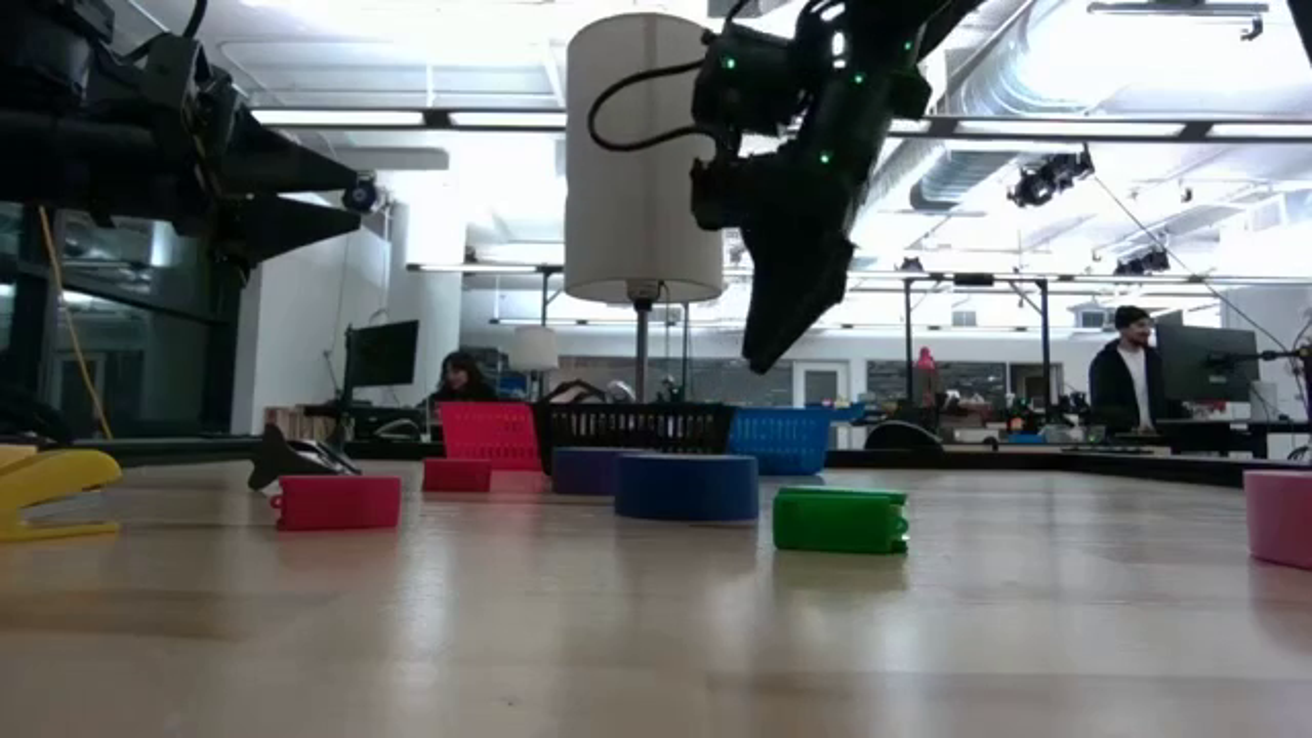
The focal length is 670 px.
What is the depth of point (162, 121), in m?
0.335
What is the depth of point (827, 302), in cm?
46.3
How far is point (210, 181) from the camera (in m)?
0.417
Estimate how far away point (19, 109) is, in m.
0.375
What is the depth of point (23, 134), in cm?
36.9
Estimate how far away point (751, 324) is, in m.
0.413
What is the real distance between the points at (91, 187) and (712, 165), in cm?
36.2
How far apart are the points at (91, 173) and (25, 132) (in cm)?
3.5
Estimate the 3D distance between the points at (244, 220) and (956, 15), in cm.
50.1
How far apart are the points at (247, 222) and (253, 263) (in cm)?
2.8
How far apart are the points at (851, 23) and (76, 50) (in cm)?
46.9
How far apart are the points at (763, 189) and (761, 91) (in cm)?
12.2
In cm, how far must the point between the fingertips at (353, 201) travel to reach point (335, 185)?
3.1
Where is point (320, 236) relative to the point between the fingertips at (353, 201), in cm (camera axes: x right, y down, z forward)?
-2.8, 2.1, 1.1
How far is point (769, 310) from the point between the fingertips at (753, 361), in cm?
4.2
